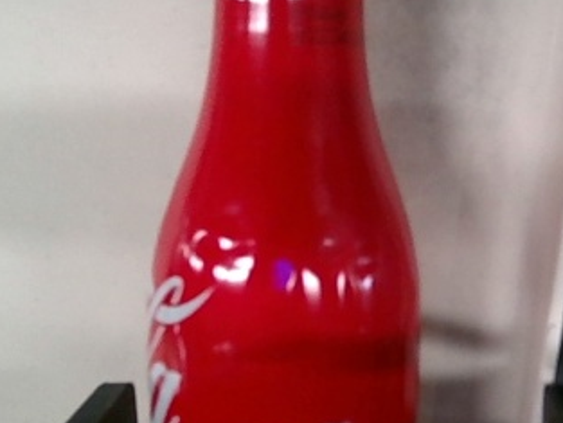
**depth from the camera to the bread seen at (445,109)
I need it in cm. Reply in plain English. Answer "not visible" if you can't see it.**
not visible

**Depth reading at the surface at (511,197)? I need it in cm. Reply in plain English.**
Estimated at 15.5 centimeters.

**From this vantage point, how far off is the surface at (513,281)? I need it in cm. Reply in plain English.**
I'd say 15.8 centimeters.

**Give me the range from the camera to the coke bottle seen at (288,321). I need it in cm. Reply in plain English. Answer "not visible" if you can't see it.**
Roughly 11.5 centimeters from the viewpoint.

